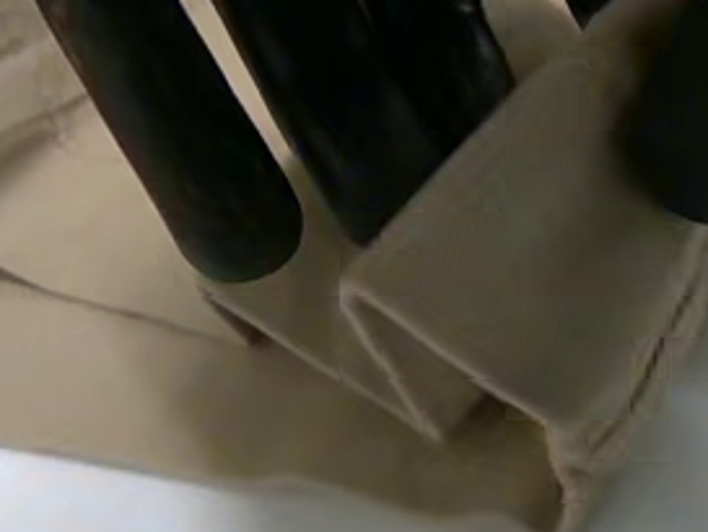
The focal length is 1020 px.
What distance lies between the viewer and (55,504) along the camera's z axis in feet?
0.598

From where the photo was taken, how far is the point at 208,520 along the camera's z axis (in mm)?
169

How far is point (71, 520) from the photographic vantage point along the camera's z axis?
0.179 metres

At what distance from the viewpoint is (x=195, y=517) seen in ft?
0.560

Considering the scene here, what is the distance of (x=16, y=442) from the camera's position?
19.1 cm

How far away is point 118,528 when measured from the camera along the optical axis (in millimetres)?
175
